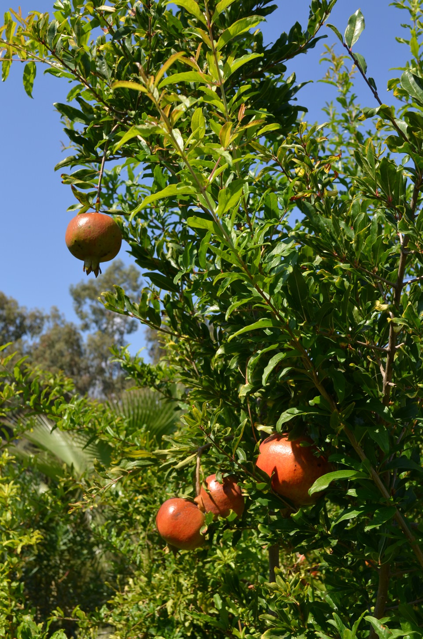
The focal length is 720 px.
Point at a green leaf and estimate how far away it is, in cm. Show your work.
Position in the image: (168, 193)
Endpoints: (139, 205), (193, 186)
Size in pixels = √((193 - 139)² + (205 - 186)²) = 57 px
Actual size ≈ 5.9 cm
Depth = focal length · actual size / size in pixels = 720 · 5.9 / 57 = 74.5 cm
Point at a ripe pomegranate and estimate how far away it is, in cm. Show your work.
Position in the image: (291, 467)
Endpoints: (266, 439), (317, 496)
Size in pixels = √((317 - 266)² + (496 - 439)²) = 76 px
Actual size ≈ 10.4 cm
Depth = focal length · actual size / size in pixels = 720 · 10.4 / 76 = 98.5 cm
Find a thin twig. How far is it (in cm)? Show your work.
Position in the image: (198, 471)
Endpoints: (197, 496), (200, 446)
Size in pixels = √((200 - 197)² + (496 - 446)²) = 50 px
Actual size ≈ 7.7 cm
Depth = focal length · actual size / size in pixels = 720 · 7.7 / 50 = 110.9 cm
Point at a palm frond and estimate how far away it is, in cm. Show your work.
Position in the image: (57, 448)
Endpoints: (6, 424), (108, 463)
Size in pixels = √((108 - 6)² + (463 - 424)²) = 109 px
Actual size ≈ 55.6 cm
Depth = focal length · actual size / size in pixels = 720 · 55.6 / 109 = 367.3 cm
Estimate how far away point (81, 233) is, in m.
1.054
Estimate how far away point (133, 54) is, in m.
1.194
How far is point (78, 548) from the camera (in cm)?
321.9
